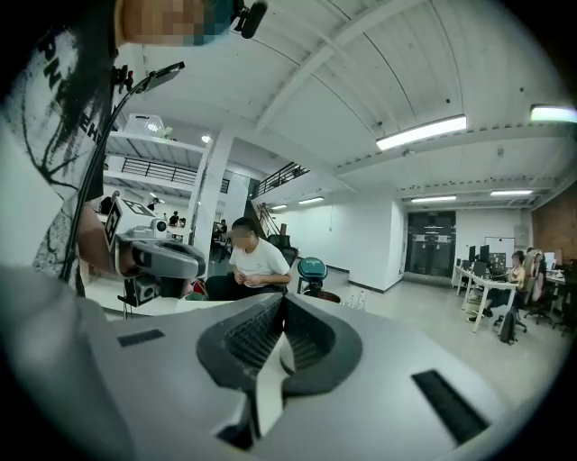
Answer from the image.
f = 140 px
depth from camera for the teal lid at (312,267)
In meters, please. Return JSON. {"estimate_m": 0.392}
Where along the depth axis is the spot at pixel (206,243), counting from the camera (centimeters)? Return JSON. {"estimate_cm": 161.1}
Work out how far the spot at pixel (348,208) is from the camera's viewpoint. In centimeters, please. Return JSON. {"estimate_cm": 401.9}
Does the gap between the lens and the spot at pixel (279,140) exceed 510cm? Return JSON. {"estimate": false}
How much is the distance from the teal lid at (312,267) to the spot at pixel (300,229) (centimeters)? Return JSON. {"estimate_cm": 535.8}
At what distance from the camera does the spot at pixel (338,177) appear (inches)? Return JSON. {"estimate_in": 124.3}
